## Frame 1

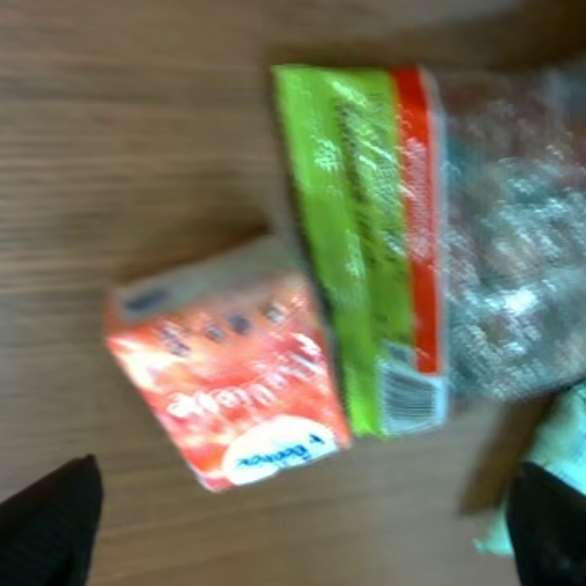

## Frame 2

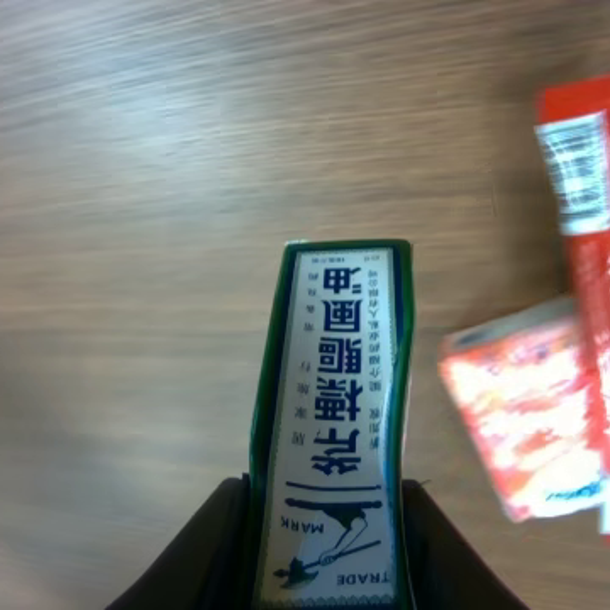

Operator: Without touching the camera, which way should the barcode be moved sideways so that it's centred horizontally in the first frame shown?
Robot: Left
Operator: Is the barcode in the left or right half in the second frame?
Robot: Right
